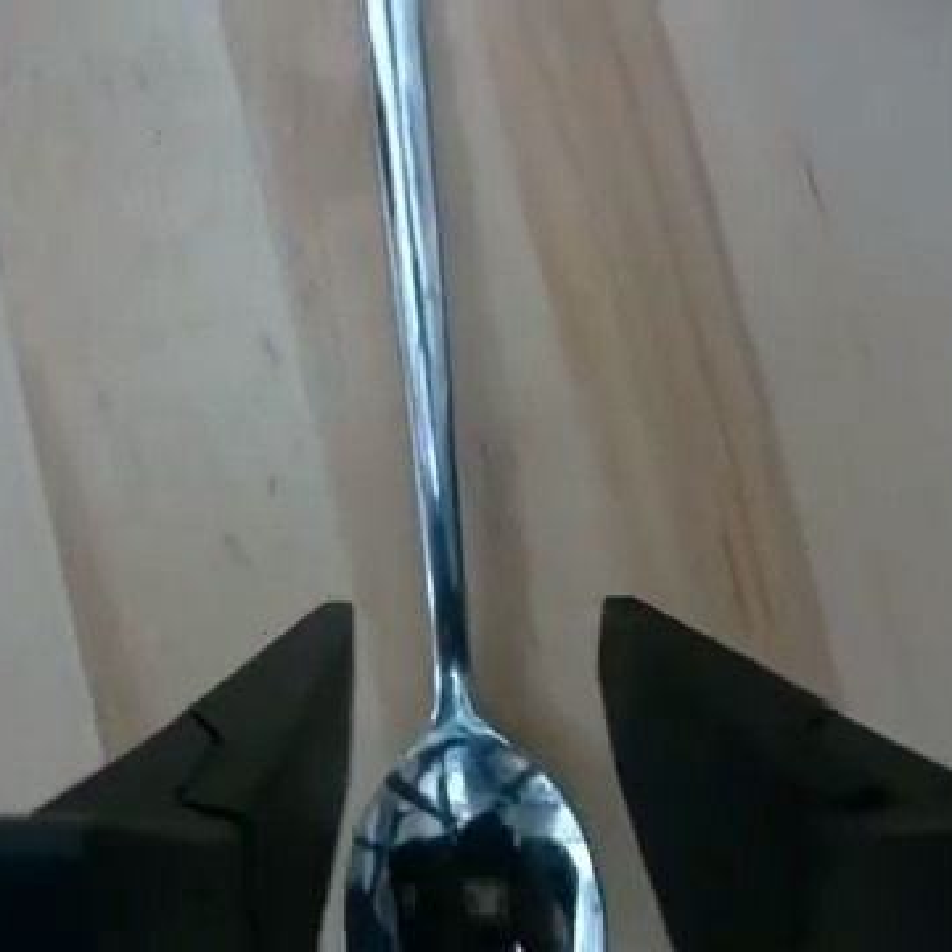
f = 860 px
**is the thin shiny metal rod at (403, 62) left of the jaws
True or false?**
true

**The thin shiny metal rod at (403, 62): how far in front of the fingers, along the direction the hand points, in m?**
0.066

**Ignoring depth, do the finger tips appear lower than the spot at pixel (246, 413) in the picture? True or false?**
true

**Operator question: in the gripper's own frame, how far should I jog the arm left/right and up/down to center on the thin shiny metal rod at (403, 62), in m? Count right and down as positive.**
-0.010, -0.073

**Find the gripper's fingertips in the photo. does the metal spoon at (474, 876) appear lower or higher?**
lower

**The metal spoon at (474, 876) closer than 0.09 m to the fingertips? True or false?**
true

